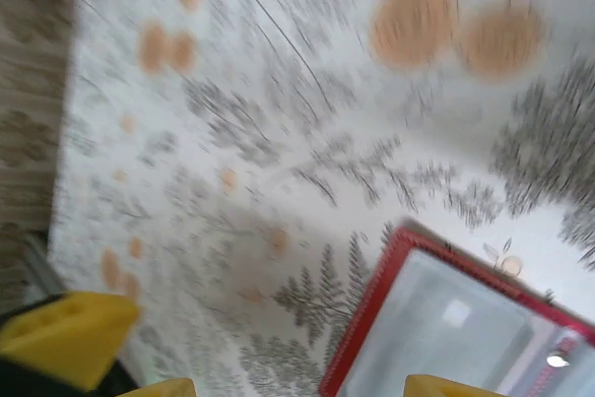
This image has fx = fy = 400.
> Tell me the sideways offset of the card holder at pixel (445,335) relative to the end effector. Reply in plain English.
The side offset from the fingertips to the card holder at pixel (445,335) works out to 0.066 m right.
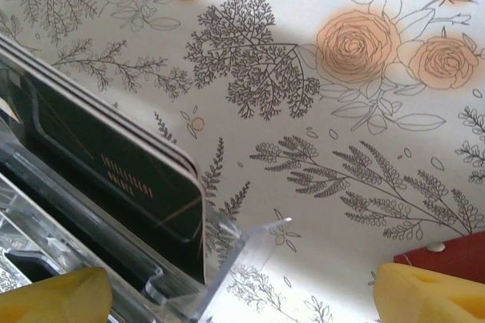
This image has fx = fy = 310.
> Tell me the sideways offset of the card holder at pixel (453,257) relative to the end effector. Reply in plain English.
The side offset from the fingertips to the card holder at pixel (453,257) works out to 0.090 m right.
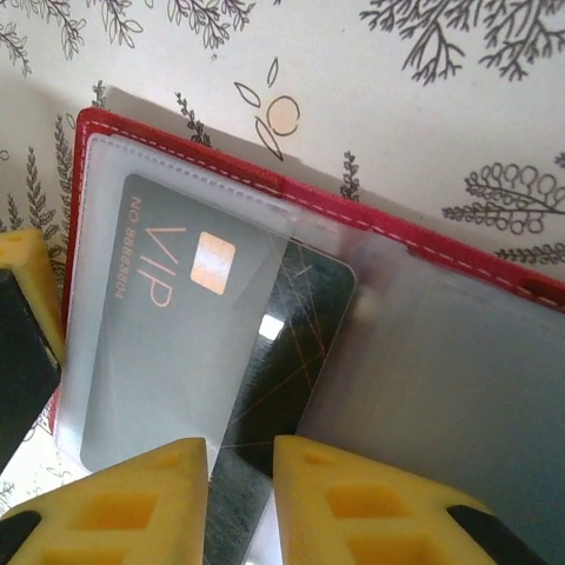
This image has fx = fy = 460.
> Tell me the sideways offset of the black credit card at pixel (197,328) relative to the end effector. Reply in plain English.
The side offset from the fingertips to the black credit card at pixel (197,328) works out to 0.009 m left.
